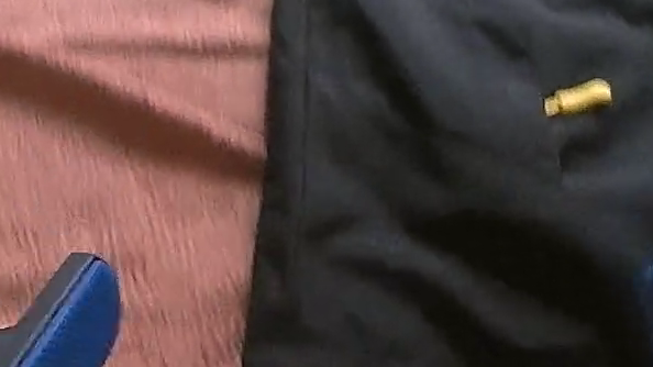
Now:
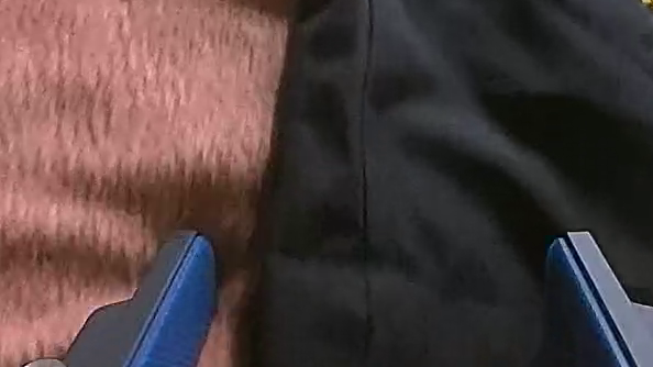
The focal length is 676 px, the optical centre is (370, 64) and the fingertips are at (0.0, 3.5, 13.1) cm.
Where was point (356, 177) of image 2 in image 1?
[292, 294]
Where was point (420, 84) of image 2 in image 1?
[346, 221]
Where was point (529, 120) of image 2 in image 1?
[443, 230]
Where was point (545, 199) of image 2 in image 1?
[454, 289]
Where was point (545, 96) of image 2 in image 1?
[451, 213]
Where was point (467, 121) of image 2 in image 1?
[387, 241]
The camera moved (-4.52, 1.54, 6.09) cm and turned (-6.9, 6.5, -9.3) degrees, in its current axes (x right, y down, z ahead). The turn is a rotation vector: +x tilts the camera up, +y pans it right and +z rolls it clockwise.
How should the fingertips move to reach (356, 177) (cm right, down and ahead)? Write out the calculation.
Match in image 1: (292, 294)
Lens distortion: small
Corrected for the turn = (292, 294) rotated by (6.9, -6.5, 9.3) degrees = (187, 189)
Shift in x = 187 - 356 = -169 px
Pixels from centre = 187 - 370 = -183 px
Depth = (focal length × move right - pixels from centre × move ahead) / shift = (676 × (-4.52) - (-183) × 6.09) / (-169) = (-3055.52 - (-1114.47)) / (-169) = -1941.05 / (-169) = 11.5 cm
Right of the camera = (x - centre x) × depth / focal length = (356 - 370) × 11.5 / 676 = -0.2 cm
Down from the camera = (y - centre y) × depth / focal length = (177 - 64) × 11.5 / 676 = 1.9 cm
From the fingertips = (right, down, depth) - fingertips = (-0.2, 1.9, 11.5) - (0.0, 3.5, 13.1) = (-0.2, -1.6, -1.6) cm
Between the fingers? no
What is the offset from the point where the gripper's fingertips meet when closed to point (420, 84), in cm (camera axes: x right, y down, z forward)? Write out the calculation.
Match in image 1: (346, 221)
Lens distortion: small
Corrected for the turn = (346, 221) rotated by (6.9, -6.5, 9.3) degrees = (252, 127)
Shift in x = 252 - 420 = -168 px
Pixels from centre = 252 - 370 = -118 px
Depth = (focal length × move right - pixels from centre × move ahead) / shift = (676 × (-4.52) - (-118) × 6.09) / (-168) = (-3055.52 - (-718.62)) / (-168) = -2336.9 / (-168) = 13.9 cm
Right of the camera = (x - centre x) × depth / focal length = (420 - 370) × 13.9 / 676 = 1.0 cm
Down from the camera = (y - centre y) × depth / focal length = (84 - 64) × 13.9 / 676 = 0.4 cm
From the fingertips = (right, down, depth) - fingertips = (1.0, 0.4, 13.9) - (0.0, 3.5, 13.1) = (1.0, -3.1, 0.8) cm
Between the fingers? no
